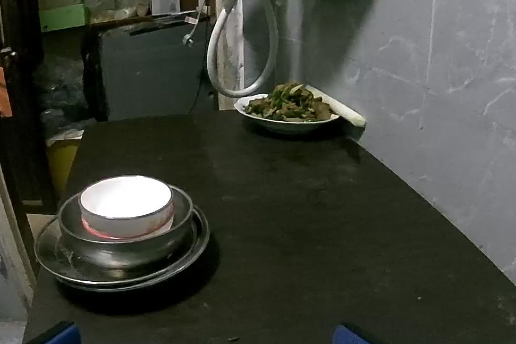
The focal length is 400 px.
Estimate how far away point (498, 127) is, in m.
0.34
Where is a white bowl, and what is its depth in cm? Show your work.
Pixel: (126, 204)
Endpoints: (81, 210), (171, 203)
Apparent span = √((171 - 81)² + (210 - 203)²) = 90 px
Real span ≈ 8.2 cm
Depth = focal length × real span / apparent span = 400 × 8.2 / 90 = 36.4 cm
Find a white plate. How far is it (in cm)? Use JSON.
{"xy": [277, 125], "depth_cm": 66.2}
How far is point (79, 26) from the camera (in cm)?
189.7
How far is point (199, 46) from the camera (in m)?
1.28
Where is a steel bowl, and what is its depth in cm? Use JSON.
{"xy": [132, 253], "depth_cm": 33.5}
